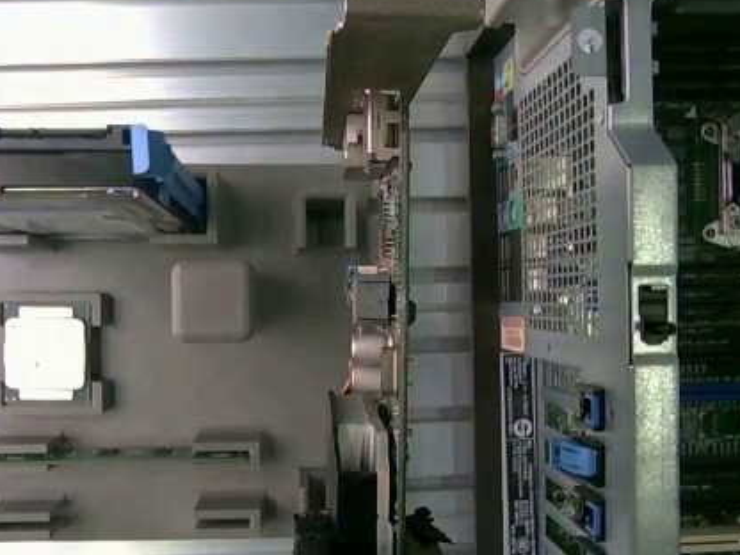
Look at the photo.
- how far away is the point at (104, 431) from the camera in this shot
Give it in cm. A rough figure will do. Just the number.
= 38
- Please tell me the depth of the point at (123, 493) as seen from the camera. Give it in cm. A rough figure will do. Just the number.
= 37
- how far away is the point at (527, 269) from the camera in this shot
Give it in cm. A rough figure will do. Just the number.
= 34
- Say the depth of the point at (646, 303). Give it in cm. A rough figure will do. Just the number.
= 24
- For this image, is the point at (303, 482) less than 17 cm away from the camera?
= nope
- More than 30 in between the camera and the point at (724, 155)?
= nope
